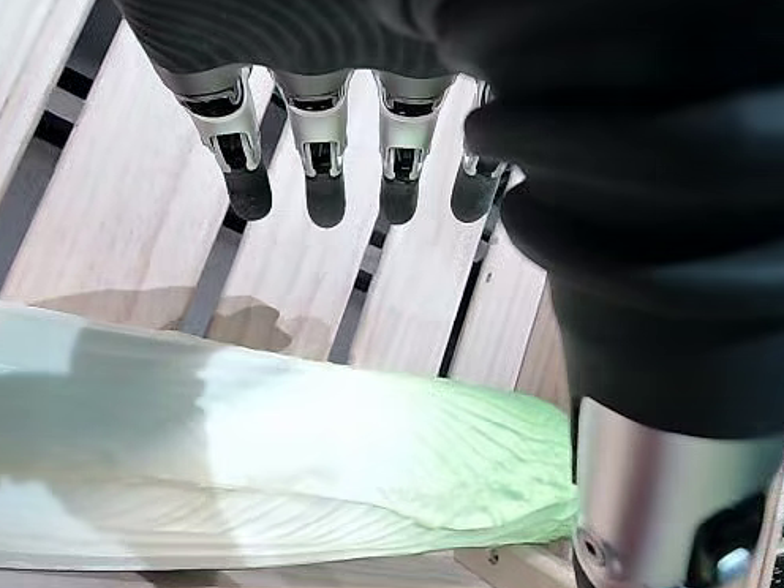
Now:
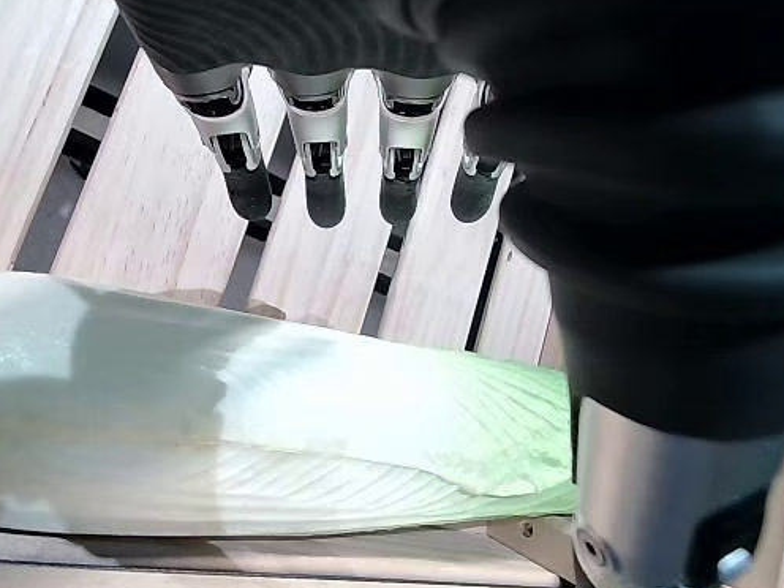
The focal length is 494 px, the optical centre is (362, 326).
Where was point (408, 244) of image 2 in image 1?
[382, 263]
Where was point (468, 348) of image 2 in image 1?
[442, 371]
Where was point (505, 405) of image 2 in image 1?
[467, 435]
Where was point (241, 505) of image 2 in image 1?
[173, 544]
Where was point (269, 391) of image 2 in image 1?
[212, 424]
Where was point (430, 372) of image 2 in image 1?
[392, 400]
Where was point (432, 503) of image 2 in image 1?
[385, 536]
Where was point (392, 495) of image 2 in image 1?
[342, 530]
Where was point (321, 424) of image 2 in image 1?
[267, 458]
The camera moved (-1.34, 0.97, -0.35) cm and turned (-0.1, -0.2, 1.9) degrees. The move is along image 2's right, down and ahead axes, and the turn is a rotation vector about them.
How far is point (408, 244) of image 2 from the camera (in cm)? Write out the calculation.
Match in image 1: (382, 263)
Lens distortion: small
With the camera's turn undone = (382, 263) rotated by (0.1, 0.2, -1.9) degrees = (382, 261)
Parallax in x = 382 − 408 = -26 px
Pixels from centre = 382 − 362 = 20 px
Depth = (focal length × move right − pixels from centre × move ahead) ÷ parallax = (494 × (-1.34) − 20 × (-0.35)) ÷ (-26) = (-661.96 − (-7)) ÷ (-26) = -654.96 ÷ (-26) = 25.2 cm
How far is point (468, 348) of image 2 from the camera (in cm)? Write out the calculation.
Match in image 1: (442, 371)
Lens distortion: small
With the camera's turn undone = (442, 371) rotated by (0.1, 0.2, -1.9) degrees = (445, 367)
Parallax in x = 445 − 468 = -23 px
Pixels from centre = 445 − 362 = 83 px
Depth = (focal length × move right − pixels from centre × move ahead) ÷ parallax = (494 × (-1.34) − 83 × (-0.35)) ÷ (-23) = (-661.96 − (-29.05)) ÷ (-23) = -632.91 ÷ (-23) = 27.5 cm
